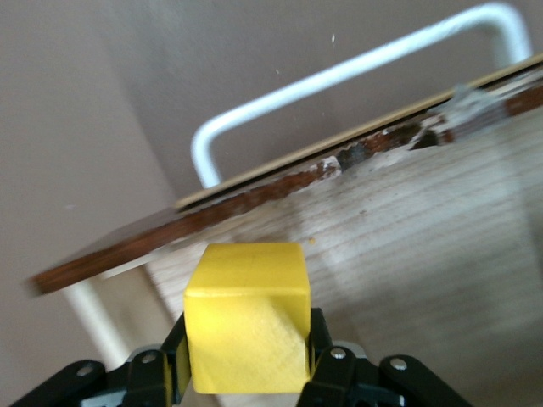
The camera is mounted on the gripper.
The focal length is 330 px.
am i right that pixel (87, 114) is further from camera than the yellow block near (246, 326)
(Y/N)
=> Y
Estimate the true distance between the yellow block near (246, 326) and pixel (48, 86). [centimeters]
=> 28.3
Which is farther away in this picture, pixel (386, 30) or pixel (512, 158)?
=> pixel (386, 30)
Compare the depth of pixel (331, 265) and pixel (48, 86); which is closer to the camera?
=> pixel (331, 265)
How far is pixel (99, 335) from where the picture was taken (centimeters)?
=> 16.3
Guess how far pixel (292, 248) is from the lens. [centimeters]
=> 16.1
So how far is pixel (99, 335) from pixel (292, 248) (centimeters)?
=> 10.6
